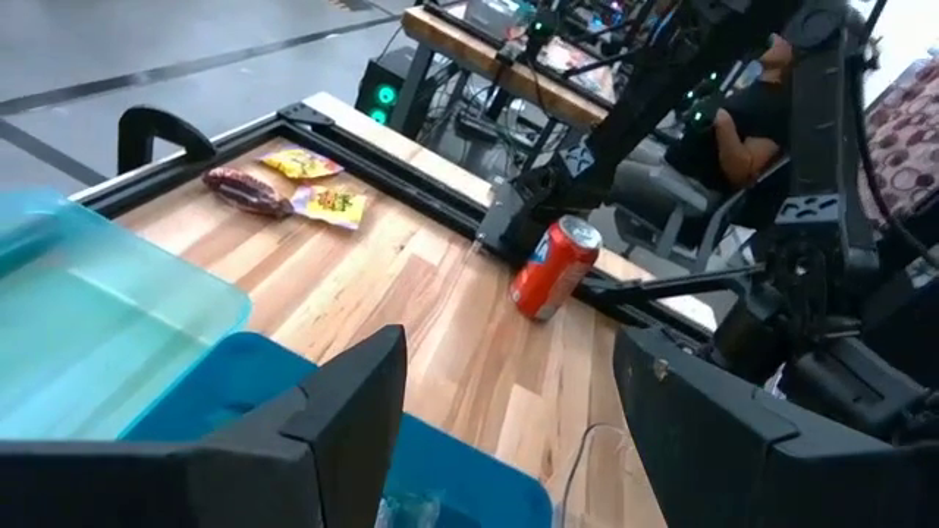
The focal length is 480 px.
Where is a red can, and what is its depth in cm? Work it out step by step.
Pixel: (562, 258)
Opposite edges: (525, 314), (586, 222)
Apparent span = sqrt((586 - 525)^2 + (314 - 222)^2) = 110 px
Physical span: about 13.3 cm
Distance = focal length * physical span / apparent span = 480 * 13.3 / 110 = 58.0 cm
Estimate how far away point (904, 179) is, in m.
2.594
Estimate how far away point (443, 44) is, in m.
1.528
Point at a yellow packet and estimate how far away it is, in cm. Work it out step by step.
Pixel: (333, 206)
Opposite edges: (293, 195), (363, 214)
Apparent span = sqrt((363 - 293)^2 + (214 - 195)^2) = 73 px
Physical span: about 8.3 cm
Distance = focal length * physical span / apparent span = 480 * 8.3 / 73 = 54.6 cm
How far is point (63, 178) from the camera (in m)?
1.542
